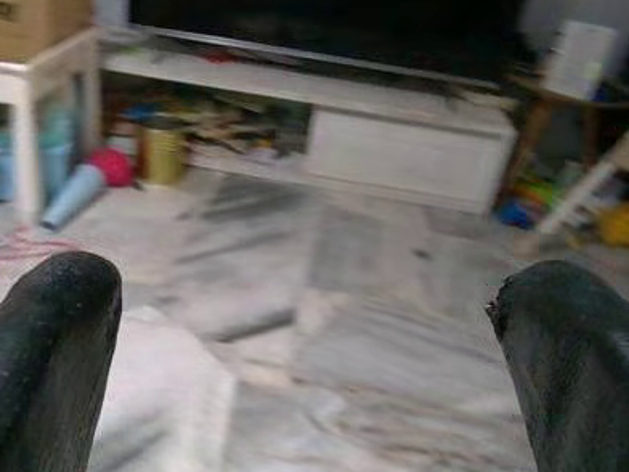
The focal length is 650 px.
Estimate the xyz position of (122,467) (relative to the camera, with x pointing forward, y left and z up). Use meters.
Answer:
(0.987, 0.297, -0.360)

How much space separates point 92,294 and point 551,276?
69 mm

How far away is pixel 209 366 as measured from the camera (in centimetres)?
121.8

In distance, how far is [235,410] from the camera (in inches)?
44.73

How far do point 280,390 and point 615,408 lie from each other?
1160 millimetres

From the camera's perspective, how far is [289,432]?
3.661ft

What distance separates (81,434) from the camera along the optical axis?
7.9cm

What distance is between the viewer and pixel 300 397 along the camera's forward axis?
1.195 m

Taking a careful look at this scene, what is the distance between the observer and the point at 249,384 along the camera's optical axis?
1.199 m

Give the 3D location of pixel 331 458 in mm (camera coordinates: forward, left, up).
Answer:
(1084, -27, -369)

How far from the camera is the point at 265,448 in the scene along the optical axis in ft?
3.525

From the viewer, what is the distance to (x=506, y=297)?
0.105m

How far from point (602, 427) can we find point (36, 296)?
70 mm

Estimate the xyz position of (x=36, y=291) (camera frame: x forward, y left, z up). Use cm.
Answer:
(8.6, 3.8, -0.8)

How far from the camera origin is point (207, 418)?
110.6cm
